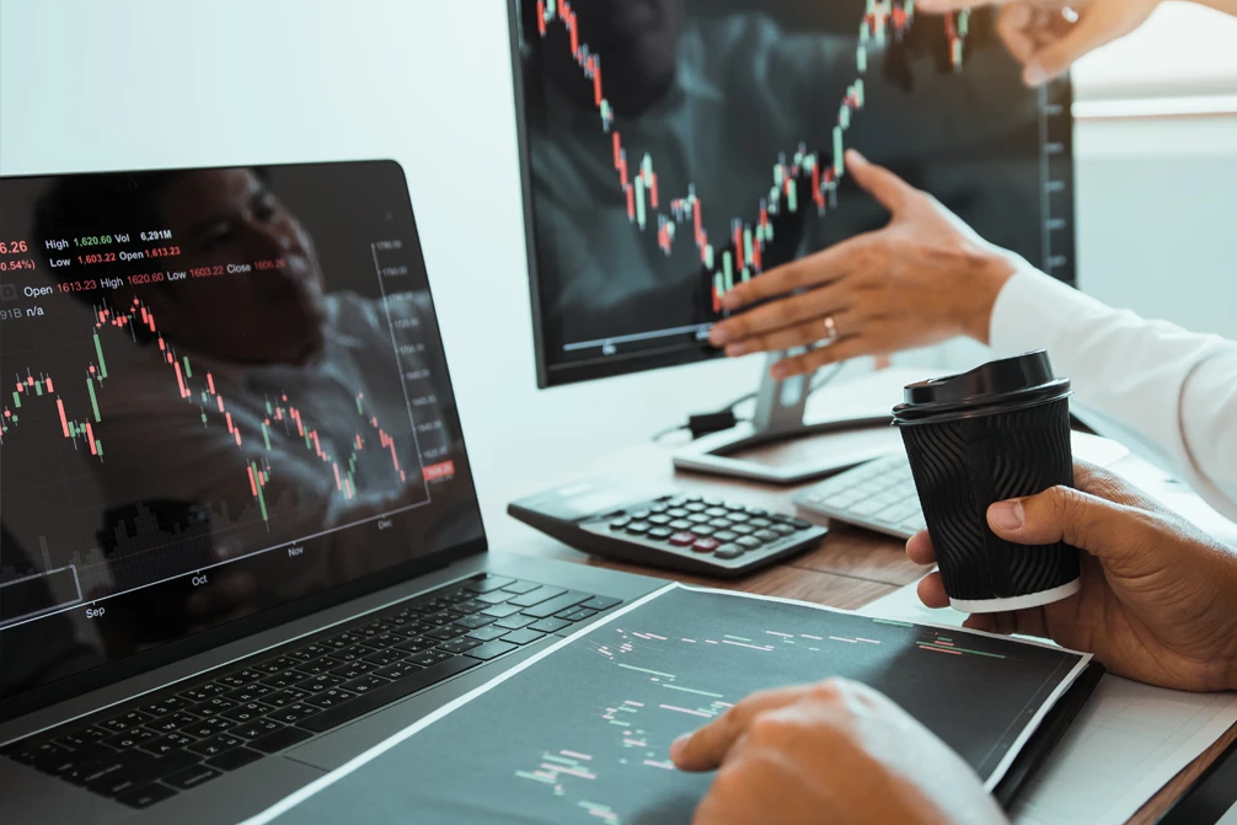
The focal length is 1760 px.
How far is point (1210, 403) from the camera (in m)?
1.059
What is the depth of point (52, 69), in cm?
124.9
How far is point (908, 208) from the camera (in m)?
1.265
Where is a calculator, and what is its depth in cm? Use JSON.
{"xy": [667, 528], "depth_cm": 103.4}
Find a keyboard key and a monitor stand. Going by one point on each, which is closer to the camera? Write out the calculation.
Keyboard key: at (389, 694), depth ~ 82.5 cm
Monitor stand: at (777, 432), depth ~ 132.0 cm
Comparison: 82.5 < 132.0
Closer: keyboard key
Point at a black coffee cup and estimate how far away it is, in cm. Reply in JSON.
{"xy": [989, 469], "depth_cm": 80.6}
